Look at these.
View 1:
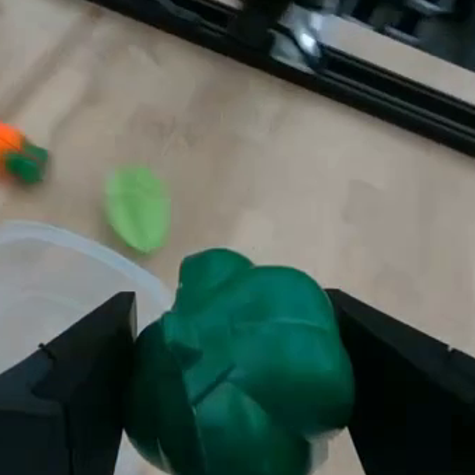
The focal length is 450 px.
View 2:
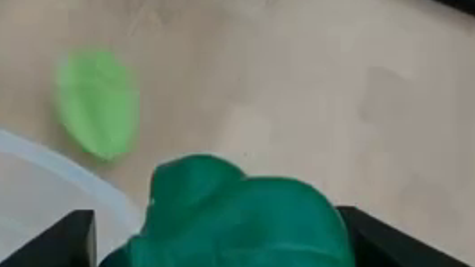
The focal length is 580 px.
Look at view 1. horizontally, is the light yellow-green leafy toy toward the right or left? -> left
